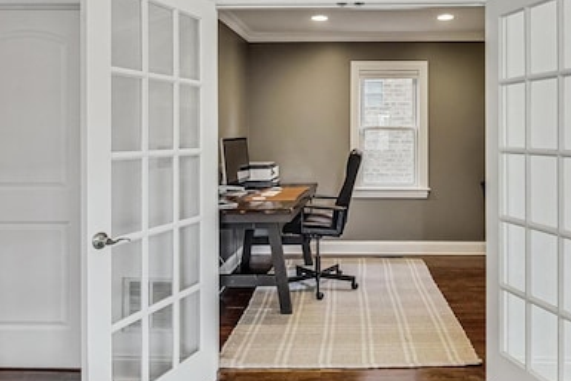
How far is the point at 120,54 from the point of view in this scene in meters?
2.08

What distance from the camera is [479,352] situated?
2934mm

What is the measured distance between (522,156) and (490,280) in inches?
23.9

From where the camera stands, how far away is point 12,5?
2831 mm

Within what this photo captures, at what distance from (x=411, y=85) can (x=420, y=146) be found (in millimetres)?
652

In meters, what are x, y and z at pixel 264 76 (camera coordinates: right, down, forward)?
(-0.21, -1.20, 5.57)

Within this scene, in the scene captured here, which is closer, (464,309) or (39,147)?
(39,147)

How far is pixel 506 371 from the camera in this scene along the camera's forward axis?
2366mm

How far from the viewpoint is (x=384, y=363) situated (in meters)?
2.87

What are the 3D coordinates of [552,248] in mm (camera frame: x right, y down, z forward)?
(1165, 255, 2204)

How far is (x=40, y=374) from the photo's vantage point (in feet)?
9.78

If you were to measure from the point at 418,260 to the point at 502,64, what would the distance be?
3.25m

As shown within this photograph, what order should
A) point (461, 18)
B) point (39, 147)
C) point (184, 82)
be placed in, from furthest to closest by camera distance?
point (461, 18), point (39, 147), point (184, 82)

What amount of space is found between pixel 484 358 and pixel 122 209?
2.04m

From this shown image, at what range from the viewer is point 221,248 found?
4.68m

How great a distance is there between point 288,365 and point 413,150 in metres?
3.19

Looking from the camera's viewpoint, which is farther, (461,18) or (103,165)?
(461,18)

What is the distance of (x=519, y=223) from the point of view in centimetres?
220

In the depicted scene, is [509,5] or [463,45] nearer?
[509,5]

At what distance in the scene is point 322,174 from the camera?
18.3 feet

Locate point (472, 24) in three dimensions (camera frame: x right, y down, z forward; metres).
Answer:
(1.77, -1.57, 4.76)

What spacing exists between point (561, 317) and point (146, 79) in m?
1.91

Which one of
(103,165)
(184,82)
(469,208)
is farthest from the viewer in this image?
(469,208)
